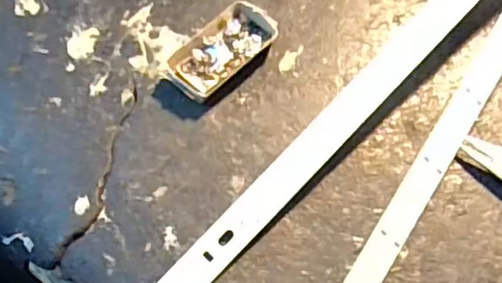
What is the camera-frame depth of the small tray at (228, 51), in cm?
25.5
